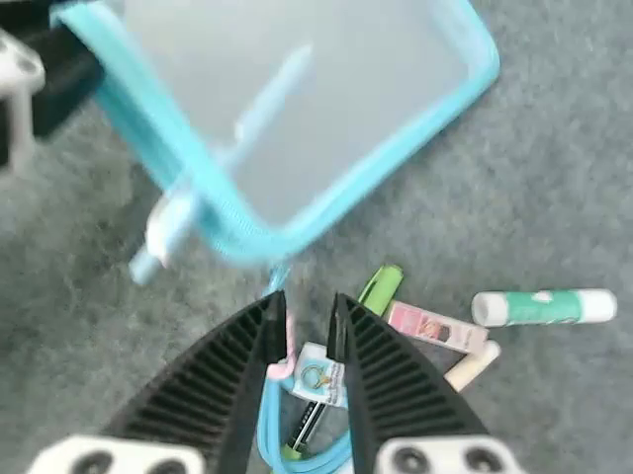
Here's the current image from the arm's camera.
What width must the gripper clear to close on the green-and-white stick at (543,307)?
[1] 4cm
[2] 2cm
[2] 2cm
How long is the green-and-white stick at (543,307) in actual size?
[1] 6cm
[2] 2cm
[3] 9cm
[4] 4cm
[3] 9cm
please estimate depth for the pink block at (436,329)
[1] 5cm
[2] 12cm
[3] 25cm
[3] 25cm
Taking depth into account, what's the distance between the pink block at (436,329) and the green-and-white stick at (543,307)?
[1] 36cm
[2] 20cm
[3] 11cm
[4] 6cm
[4] 6cm
